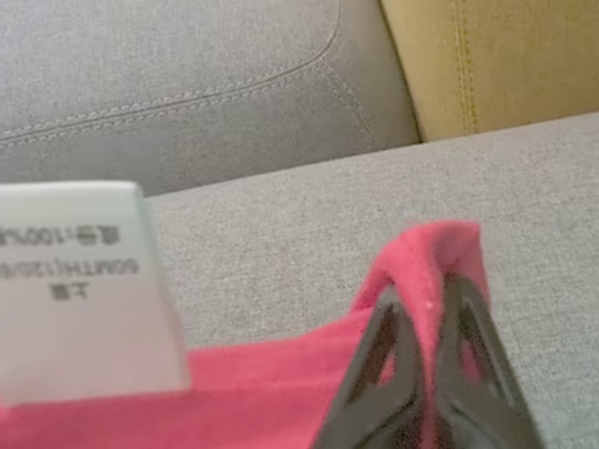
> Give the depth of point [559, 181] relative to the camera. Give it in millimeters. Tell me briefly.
The distance from the camera to point [559, 181] is 242 mm.
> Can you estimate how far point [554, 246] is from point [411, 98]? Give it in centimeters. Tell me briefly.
The 3D distance between point [411, 98] and point [554, 246] comes to 29.8 cm.
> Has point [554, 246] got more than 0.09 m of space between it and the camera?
Yep
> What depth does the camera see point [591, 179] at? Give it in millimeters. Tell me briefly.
The distance from the camera to point [591, 179] is 239 mm.
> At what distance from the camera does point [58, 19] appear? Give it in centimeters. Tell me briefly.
In this image, the depth of point [58, 19] is roughly 50.6 cm.
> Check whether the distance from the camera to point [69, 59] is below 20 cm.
Nope
